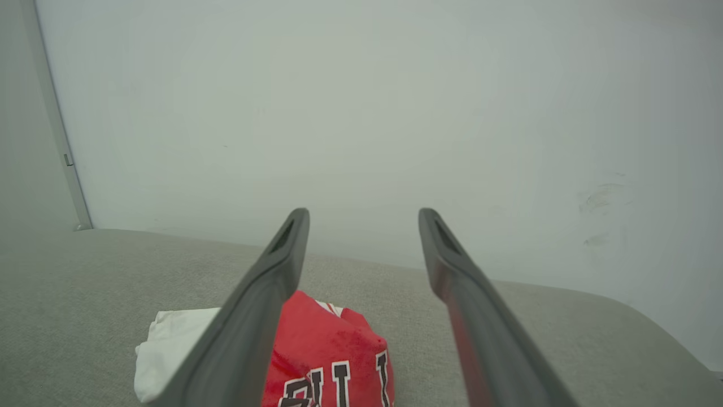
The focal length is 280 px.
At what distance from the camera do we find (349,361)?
198 mm

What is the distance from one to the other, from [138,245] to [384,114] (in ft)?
1.778

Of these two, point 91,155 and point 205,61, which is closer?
point 205,61

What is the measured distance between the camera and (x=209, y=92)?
645mm

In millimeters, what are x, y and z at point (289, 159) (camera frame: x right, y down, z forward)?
(-169, -97, 653)

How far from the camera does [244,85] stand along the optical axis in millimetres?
624

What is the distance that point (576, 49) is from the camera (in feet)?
1.583

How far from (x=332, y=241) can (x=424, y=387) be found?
0.463m

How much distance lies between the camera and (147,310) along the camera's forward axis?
0.330m

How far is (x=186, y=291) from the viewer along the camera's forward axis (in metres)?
0.370

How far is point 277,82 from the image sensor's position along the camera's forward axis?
60.7 centimetres

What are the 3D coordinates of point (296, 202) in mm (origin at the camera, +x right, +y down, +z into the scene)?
(-158, 3, 680)

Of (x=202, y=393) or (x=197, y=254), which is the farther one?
(x=197, y=254)

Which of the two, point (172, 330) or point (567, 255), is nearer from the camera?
point (172, 330)

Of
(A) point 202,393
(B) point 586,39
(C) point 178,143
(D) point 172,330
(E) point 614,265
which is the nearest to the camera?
(A) point 202,393

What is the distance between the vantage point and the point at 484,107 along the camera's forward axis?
0.542 metres

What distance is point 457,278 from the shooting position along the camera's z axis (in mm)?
75

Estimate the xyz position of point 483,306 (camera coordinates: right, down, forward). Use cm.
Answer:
(3.0, 2.6, 6.7)

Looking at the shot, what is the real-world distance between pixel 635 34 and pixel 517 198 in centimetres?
34.9

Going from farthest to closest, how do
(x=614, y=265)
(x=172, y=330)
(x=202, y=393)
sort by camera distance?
(x=614, y=265) > (x=172, y=330) > (x=202, y=393)

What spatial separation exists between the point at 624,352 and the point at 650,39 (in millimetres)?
525

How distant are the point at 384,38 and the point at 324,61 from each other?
0.433ft

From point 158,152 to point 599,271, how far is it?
1.112m
